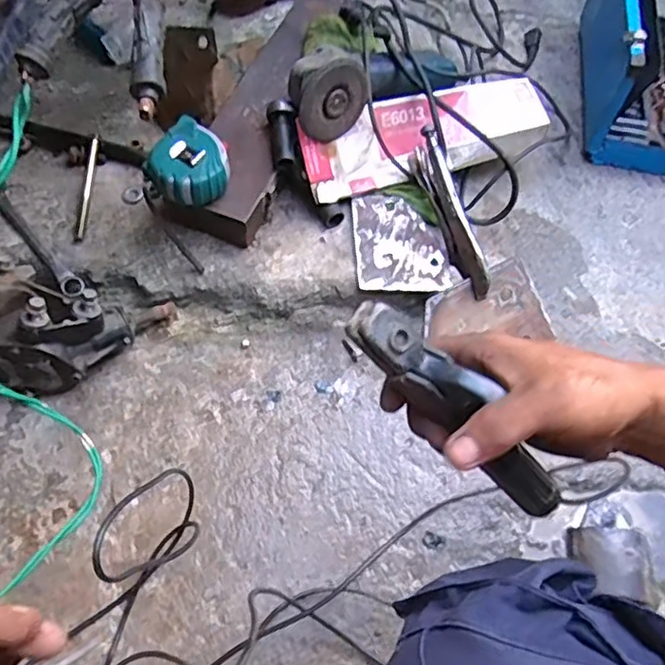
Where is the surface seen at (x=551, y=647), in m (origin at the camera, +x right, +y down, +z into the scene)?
(0.094, 0.135, 0.265)

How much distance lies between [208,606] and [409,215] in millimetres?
507

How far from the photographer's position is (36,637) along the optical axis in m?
0.26

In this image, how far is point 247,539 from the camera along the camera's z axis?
63.9 centimetres

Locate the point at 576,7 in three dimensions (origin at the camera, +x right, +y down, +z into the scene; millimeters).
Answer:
(459, -612, 1163)

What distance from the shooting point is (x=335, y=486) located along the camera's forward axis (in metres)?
0.67

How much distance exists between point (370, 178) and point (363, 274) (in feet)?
0.45

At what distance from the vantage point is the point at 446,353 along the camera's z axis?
1.161 feet

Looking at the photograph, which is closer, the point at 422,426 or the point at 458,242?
the point at 422,426

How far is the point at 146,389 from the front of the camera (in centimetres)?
70.9

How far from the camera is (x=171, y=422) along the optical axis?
2.270 ft

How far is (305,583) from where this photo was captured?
62.3 centimetres

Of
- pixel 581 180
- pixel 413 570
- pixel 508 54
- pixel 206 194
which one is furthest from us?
pixel 508 54

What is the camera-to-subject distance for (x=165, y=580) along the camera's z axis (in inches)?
24.39

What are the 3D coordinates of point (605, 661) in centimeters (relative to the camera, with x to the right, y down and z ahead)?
(11.9, 14.4, 27.0)

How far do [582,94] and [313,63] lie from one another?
1.695 ft

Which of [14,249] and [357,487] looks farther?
[14,249]

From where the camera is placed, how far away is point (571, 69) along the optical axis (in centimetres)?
105.8

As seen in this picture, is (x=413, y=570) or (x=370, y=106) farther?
(x=370, y=106)

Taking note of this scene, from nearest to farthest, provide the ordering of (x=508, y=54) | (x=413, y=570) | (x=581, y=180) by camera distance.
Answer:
(x=413, y=570), (x=581, y=180), (x=508, y=54)

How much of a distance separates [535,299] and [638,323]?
155mm

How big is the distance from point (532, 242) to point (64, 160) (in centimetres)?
64.4

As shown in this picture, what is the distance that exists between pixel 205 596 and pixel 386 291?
0.39m
